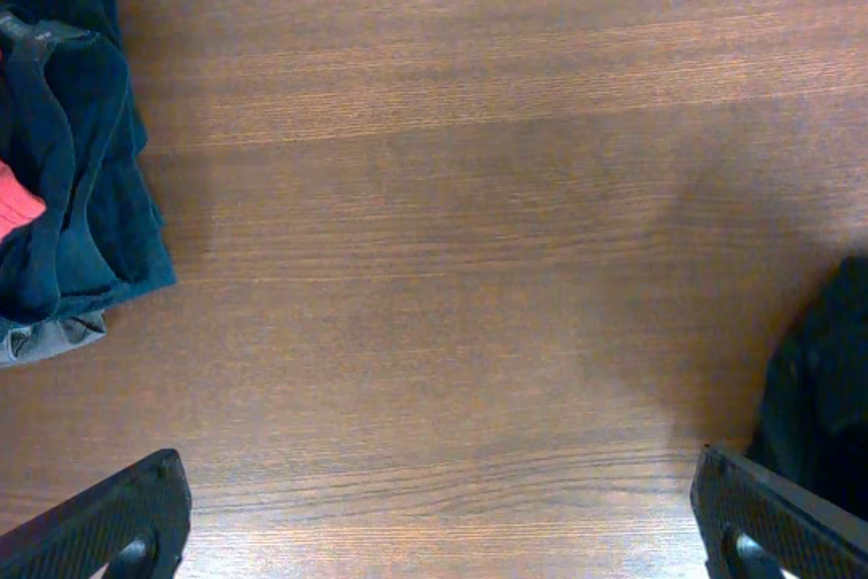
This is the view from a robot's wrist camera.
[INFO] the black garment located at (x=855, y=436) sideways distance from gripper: 26.6 centimetres to the right
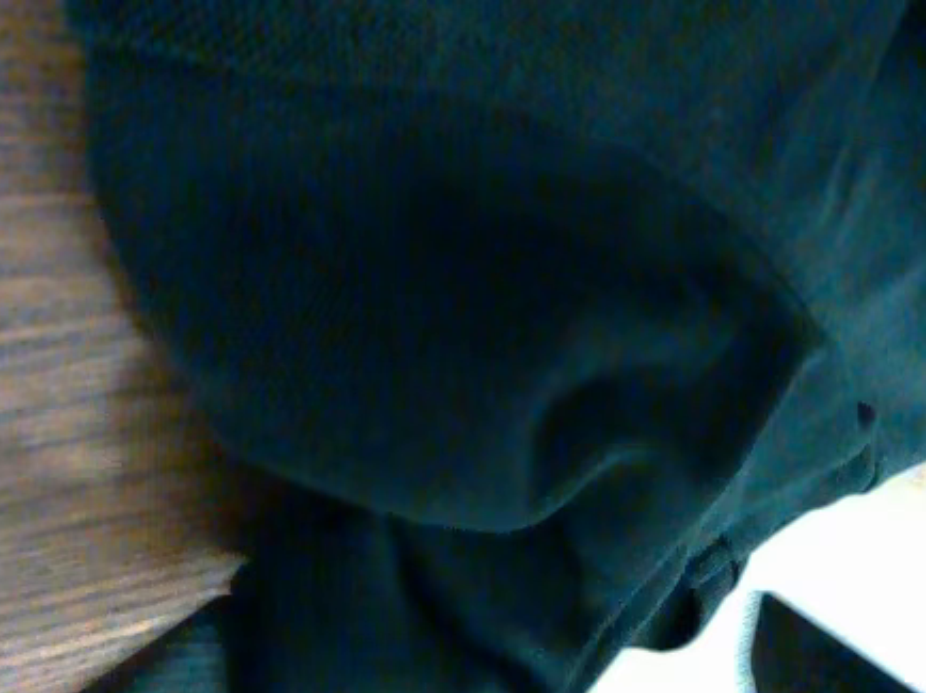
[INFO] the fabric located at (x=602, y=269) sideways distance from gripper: 1.6 centimetres to the right
